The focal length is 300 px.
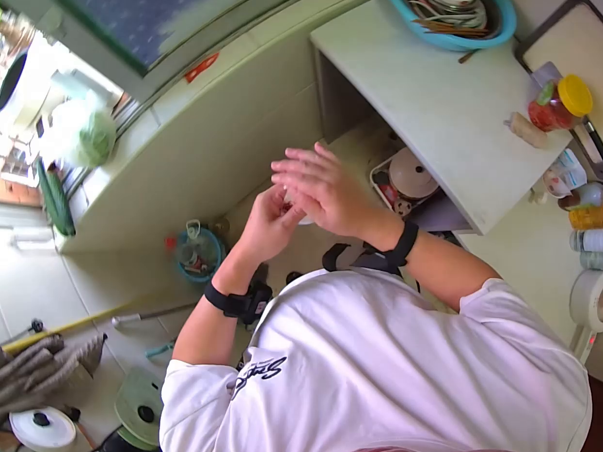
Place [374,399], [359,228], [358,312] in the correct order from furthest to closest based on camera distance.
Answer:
[359,228] → [358,312] → [374,399]

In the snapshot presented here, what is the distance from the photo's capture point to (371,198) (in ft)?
4.322

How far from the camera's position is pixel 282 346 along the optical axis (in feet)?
1.132

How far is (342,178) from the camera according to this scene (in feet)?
1.267

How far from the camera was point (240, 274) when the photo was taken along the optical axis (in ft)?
1.297

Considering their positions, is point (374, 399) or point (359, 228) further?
point (359, 228)

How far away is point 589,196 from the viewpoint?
0.473m

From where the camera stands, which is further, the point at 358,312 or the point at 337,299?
the point at 337,299

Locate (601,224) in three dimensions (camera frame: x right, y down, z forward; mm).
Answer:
(773, 11, 477)

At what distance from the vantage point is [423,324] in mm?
293

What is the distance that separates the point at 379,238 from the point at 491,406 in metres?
0.264

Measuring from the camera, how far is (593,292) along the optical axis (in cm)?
49.1

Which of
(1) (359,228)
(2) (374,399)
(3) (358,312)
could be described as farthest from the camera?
(1) (359,228)

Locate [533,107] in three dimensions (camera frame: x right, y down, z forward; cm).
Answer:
(51.3, -26.8, 48.0)

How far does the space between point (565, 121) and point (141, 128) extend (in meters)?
0.960

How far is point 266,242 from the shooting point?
388mm

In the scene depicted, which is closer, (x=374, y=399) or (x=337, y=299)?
(x=374, y=399)

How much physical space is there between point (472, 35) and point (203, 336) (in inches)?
29.68

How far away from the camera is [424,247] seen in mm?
379

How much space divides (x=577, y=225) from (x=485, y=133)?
449 mm

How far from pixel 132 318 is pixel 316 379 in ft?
2.411

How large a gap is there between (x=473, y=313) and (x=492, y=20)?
63.5 cm

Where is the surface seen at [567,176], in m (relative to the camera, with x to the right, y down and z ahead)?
(0.661, -0.119, 0.517)
